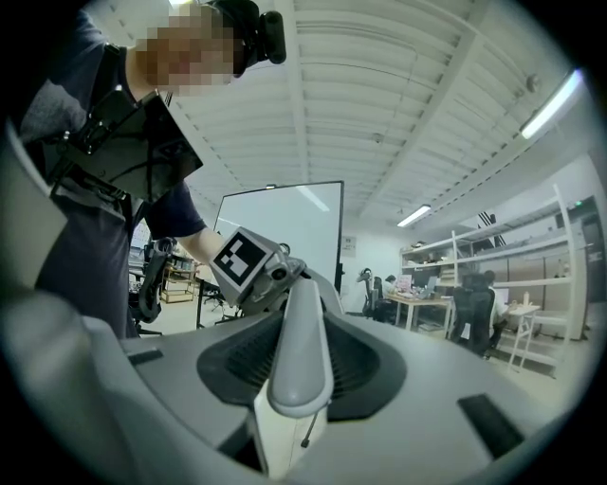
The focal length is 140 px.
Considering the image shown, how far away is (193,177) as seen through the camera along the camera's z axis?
9.966ft

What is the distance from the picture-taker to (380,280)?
3.010m

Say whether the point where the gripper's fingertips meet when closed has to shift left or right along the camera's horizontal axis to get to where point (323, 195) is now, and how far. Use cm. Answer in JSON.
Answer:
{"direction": "right", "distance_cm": 16.1}

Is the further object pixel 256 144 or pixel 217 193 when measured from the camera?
pixel 217 193

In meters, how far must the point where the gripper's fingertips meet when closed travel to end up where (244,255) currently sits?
0.099

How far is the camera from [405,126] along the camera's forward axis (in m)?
1.309

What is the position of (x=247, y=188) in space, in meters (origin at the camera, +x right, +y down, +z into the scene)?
(-1.434, -1.366, 3.491)

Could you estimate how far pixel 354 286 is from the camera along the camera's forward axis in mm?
3667

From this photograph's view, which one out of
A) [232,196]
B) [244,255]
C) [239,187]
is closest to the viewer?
[244,255]

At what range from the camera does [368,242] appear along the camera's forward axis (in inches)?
153.11

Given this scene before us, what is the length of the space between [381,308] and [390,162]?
8.088 ft

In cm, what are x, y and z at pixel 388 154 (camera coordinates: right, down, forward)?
(136.4, -134.8, 186.0)

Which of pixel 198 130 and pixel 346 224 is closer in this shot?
pixel 198 130

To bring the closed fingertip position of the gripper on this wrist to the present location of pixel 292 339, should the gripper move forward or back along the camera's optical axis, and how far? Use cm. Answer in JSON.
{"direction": "back", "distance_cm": 2.8}

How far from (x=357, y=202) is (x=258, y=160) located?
2.560 meters

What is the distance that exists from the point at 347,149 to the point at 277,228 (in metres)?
1.843

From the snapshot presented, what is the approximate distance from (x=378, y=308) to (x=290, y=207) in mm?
2235

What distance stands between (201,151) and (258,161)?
3.508ft

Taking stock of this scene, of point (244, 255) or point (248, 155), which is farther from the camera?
point (248, 155)

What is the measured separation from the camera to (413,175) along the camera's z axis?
2.118 m

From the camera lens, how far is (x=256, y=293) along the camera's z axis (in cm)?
17.4

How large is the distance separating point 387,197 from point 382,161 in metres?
1.216

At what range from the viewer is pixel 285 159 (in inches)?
93.52

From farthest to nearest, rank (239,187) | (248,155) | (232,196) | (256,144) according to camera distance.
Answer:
1. (239,187)
2. (248,155)
3. (256,144)
4. (232,196)

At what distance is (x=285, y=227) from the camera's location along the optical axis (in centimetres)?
101.1

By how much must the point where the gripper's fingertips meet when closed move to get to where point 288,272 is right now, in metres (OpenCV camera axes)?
(-0.009, -0.013, 0.068)

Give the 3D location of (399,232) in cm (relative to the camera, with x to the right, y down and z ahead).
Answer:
(296.2, -22.9, 383.9)
